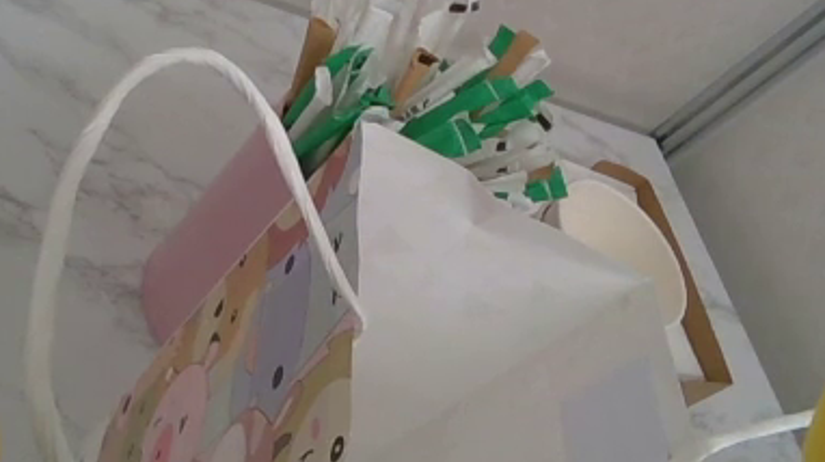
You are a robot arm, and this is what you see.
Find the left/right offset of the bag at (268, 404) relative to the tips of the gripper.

About 3.3 cm to the left.

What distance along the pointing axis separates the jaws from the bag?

Around 8.2 cm to go.

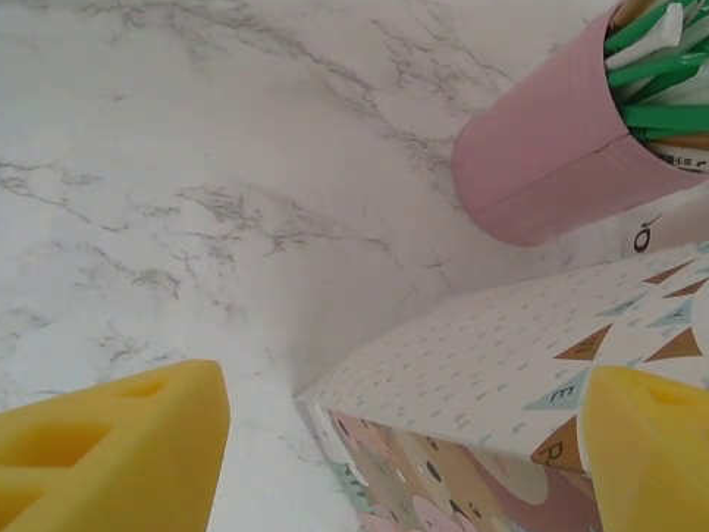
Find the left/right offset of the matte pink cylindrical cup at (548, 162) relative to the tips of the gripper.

About 7.5 cm to the right.

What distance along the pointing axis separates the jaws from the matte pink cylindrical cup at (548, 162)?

Around 22.1 cm to go.

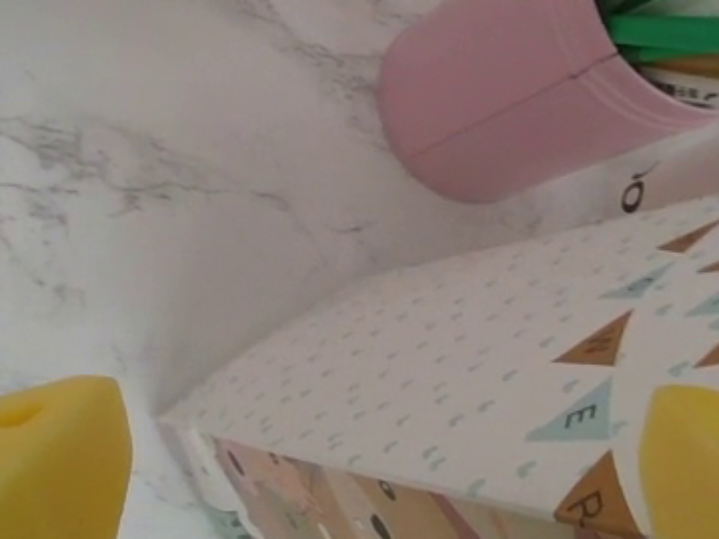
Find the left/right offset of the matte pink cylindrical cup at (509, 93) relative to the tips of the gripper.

About 4.7 cm to the right.

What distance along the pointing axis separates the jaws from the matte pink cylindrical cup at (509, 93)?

Around 22.2 cm to go.

